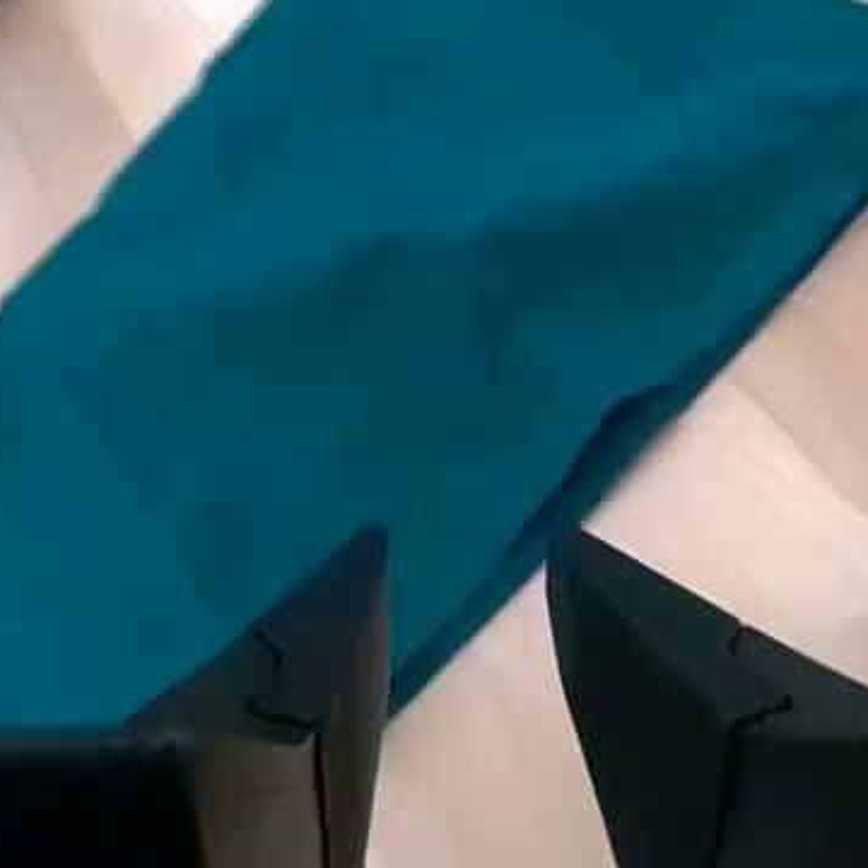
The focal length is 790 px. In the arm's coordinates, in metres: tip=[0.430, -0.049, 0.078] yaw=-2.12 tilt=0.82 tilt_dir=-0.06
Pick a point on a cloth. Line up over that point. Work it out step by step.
Cloth: at (425, 264)
Spot straight below the gripper: (625, 627)
Offset right in the image ≈ -0.049 m
Offset up in the image ≈ 0.108 m
Image right, in the arm's axes = (cos(yaw), sin(yaw)) = (cos(-2.12), sin(-2.12)) = (-0.522, -0.853)
Image up, in the arm's axes = (-sin(yaw), cos(yaw)) = (0.853, -0.522)
Move = offset right × image right + offset up × image up = -0.049 × (-0.522, -0.853) + 0.108 × (0.853, -0.522) = (0.118, -0.015) m
Goal = tip + move = (0.430, -0.049) + (0.118, -0.015) = (0.548, -0.064) m
Distance to move = √(0.118² + (-0.015)²) = 0.119 m
Lined up already (within 0.02 m)? 0.119 ≥ 0.02, so no
